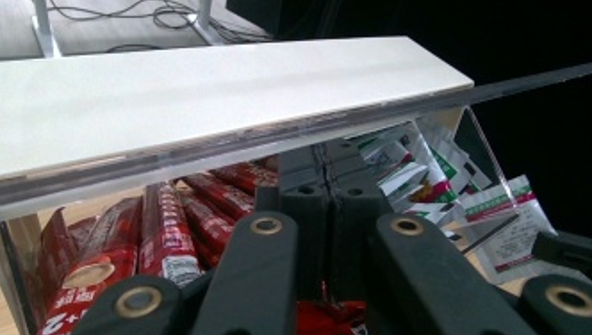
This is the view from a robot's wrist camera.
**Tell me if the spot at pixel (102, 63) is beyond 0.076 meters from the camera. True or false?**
True

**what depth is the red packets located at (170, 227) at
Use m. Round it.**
0.16 meters

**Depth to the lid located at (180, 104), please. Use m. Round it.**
0.16 meters

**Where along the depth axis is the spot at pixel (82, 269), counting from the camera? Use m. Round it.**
0.13 meters

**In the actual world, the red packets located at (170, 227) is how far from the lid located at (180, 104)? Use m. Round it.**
0.05 meters

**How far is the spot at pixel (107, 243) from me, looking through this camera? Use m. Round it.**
0.15 meters

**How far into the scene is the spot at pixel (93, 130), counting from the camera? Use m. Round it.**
0.13 meters

